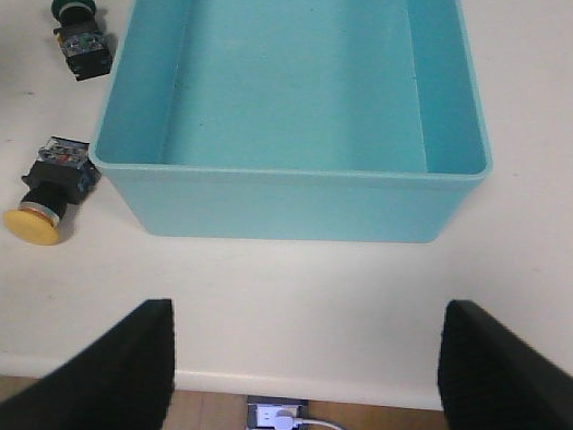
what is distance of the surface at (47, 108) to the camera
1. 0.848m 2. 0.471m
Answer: 2.
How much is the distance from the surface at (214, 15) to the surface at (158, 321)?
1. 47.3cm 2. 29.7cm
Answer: 1.
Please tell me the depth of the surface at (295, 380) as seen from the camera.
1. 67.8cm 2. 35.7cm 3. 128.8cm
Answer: 2.
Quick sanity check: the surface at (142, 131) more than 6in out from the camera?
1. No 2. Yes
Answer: 2.
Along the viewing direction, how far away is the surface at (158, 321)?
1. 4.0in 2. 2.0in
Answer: 1.
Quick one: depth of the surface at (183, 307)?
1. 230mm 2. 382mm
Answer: 2.
